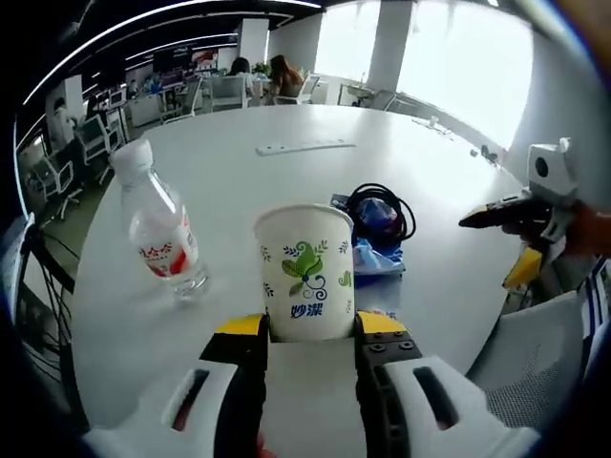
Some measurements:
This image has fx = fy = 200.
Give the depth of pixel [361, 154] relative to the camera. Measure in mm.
Estimated at 518 mm.

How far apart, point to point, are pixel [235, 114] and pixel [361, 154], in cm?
Around 60.1 cm.

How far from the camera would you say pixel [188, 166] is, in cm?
It's about 39.3 cm away.

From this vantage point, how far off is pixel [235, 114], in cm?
The camera is 74.0 cm from pixel [235, 114].

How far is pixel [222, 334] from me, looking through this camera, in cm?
8.2 cm from the camera.

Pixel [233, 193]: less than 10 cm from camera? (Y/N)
N

